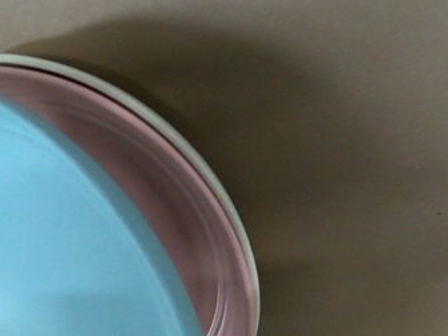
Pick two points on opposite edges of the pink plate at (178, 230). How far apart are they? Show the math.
Real size ~ 13.6 cm
Opposite edges: (9, 53), (258, 322)
Size in pixels = sqrt((258 - 9)**2 + (322 - 53)**2) = 367 px
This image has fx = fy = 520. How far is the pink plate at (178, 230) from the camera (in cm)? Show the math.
Distance from the camera = focal length * real size / size in pixels = 520 * 13.6 / 367 = 19.3 cm
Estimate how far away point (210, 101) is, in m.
0.203
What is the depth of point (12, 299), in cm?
17.0
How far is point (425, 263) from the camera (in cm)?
21.6
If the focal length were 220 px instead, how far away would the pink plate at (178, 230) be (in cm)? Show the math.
Distance from the camera = focal length * real size / size in pixels = 220 * 13.6 / 367 = 8.2 cm
